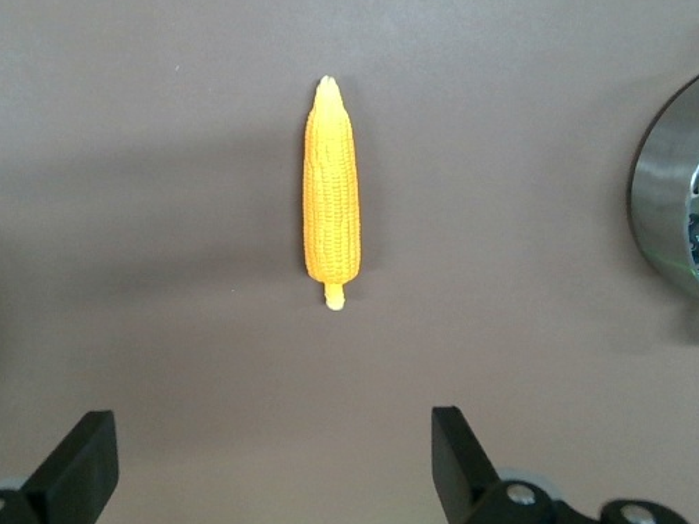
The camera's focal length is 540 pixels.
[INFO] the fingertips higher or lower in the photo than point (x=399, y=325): Lower
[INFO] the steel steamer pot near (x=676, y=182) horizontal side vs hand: Right
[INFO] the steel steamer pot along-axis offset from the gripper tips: 28.0 cm
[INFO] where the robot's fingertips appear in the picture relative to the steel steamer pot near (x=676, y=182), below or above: Below
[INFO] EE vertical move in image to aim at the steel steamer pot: Up
